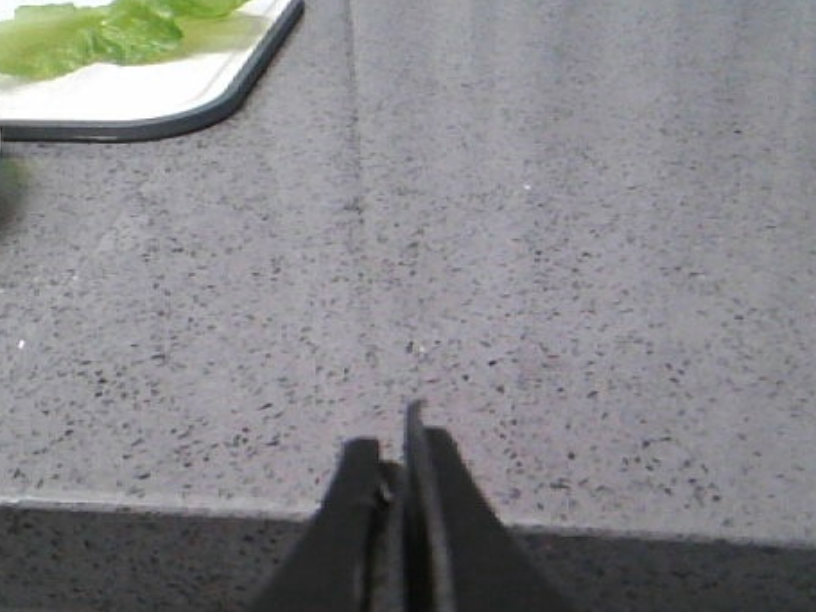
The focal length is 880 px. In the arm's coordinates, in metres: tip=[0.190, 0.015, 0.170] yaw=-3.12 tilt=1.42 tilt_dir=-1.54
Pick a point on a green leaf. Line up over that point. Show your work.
Green leaf: at (101, 29)
Spot straight below the gripper: below the image
Gap right in the image ~ -0.149 m
Gap up in the image ~ 0.366 m
Image right, in the arm's axes = (cos(yaw), sin(yaw)) = (cos(-3.12), sin(-3.12)) = (-1.000, -0.022)
Image up, in the arm's axes = (-sin(yaw), cos(yaw)) = (0.022, -1.000)
Move = gap right * image right + gap up * image up = -0.149 * (-1.000, -0.022) + 0.366 * (0.022, -1.000) = (0.157, -0.363) m
Goal = tip + move = (0.190, 0.015) + (0.157, -0.363) = (0.347, -0.348) m
Distance to move = sqrt(0.157**2 + (-0.363)**2) = 0.395 m
Lined up before moving (within 0.02 m)? 0.395 >= 0.02, so no
